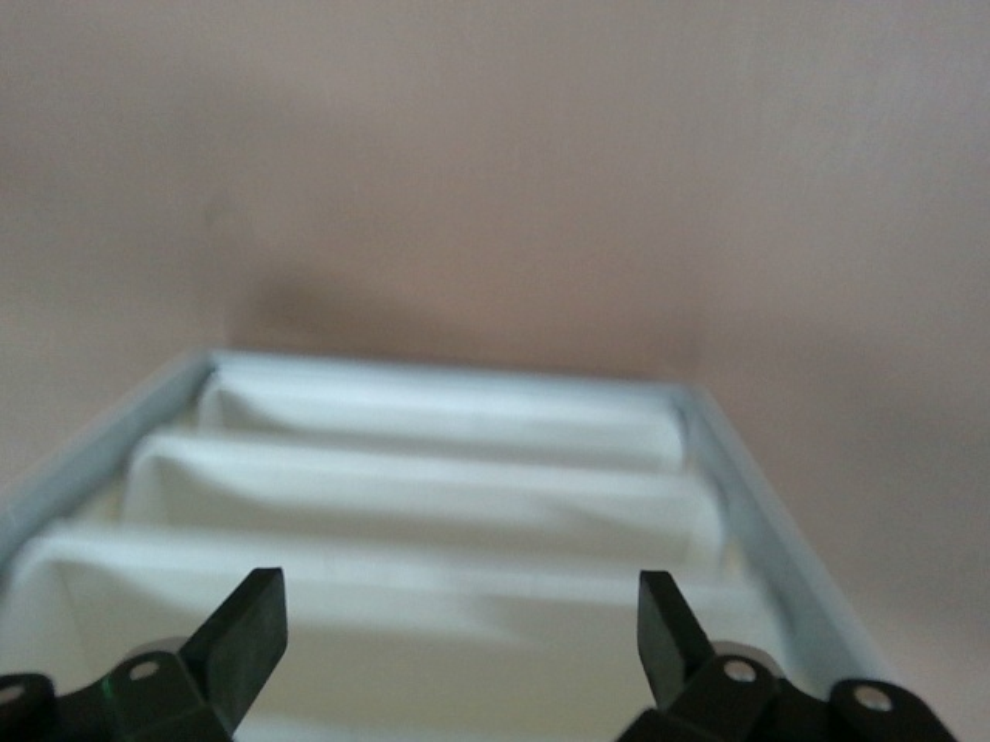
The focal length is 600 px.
distance gripper fingertips→the small bolt located at (871, 696)? -> about 9.9 centimetres
